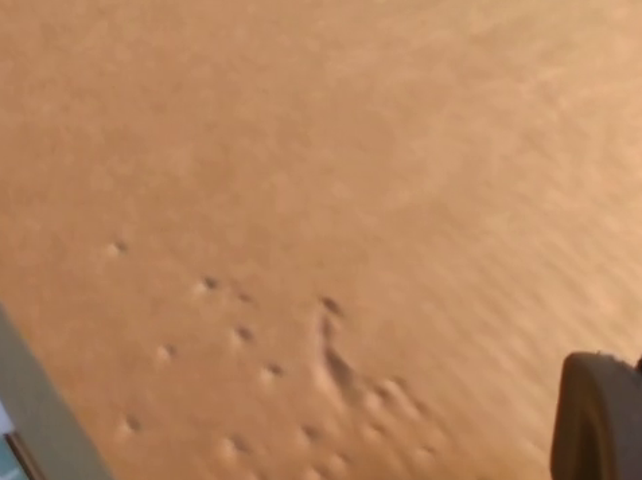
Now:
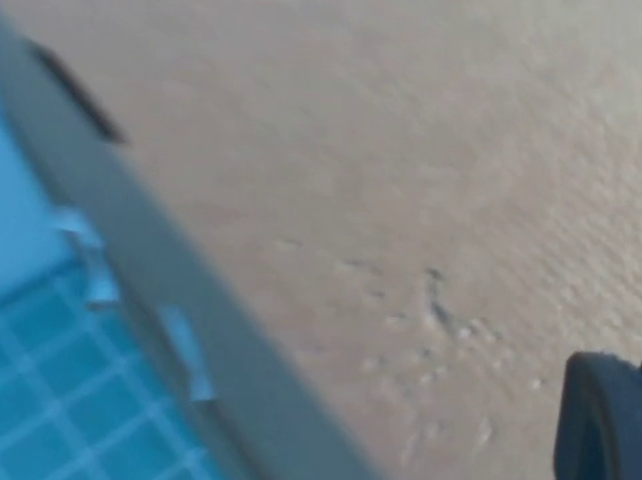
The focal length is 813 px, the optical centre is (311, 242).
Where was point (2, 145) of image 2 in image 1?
out of view
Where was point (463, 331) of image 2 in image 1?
[371, 398]
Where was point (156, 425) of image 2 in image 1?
out of view
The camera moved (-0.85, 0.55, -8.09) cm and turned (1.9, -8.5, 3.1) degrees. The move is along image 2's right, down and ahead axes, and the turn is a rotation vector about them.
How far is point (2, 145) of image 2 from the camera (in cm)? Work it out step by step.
In image 1: out of view, so can't triangulate
Estimated depth ≈ 45.2 cm
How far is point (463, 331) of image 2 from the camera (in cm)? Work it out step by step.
In image 1: (371, 398)
Lens distortion: small
Corrected for the turn = (371, 398) rotated by (-1.9, 8.5, -3.1) degrees = (505, 423)
Shift in y = 423 − 331 = 92 px
Pixels from centre = 423 − 242 = 181 px
Depth = (focal length × move down − pixels from centre × move ahead) ÷ shift = (813 × 0.55 − 181 × (-8.09)) ÷ 92 = (447.15 − (-1464.29)) ÷ 92 = 1911.44 ÷ 92 = 20.8 cm
